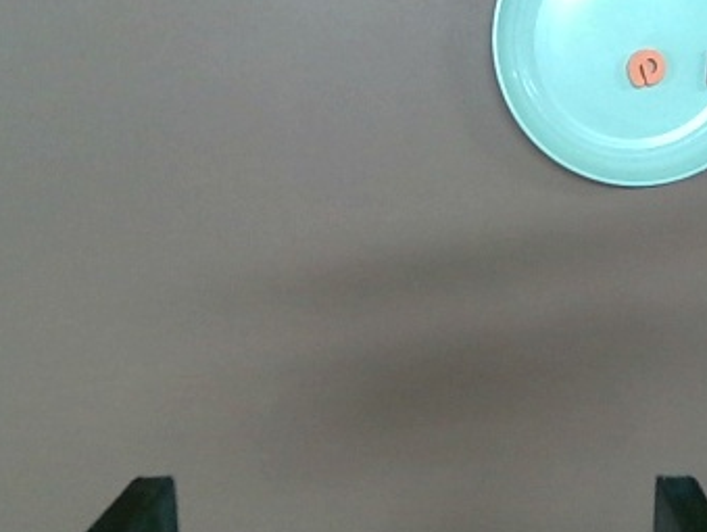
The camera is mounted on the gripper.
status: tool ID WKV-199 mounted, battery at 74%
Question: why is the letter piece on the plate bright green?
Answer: It isn't green, the letter piece is orange.

Question: Find the depth of point (705, 343). Give it in cm. Roughly is fine.
Answer: 57 centimetres.

Question: Estimate the camera's range to point (595, 393). Give it in cm. Roughly is fine.
Answer: 59 centimetres.

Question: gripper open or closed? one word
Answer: Open

Question: what depth is point (461, 301) at
Give it in cm. Roughly is fine.
Answer: 59 centimetres.

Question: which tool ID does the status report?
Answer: WKV-199

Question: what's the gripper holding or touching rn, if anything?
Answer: nothing

Question: What's the distance from my viewpoint to the green plate near (555, 86), in cm? Roughly is fine.
Answer: 53 centimetres.

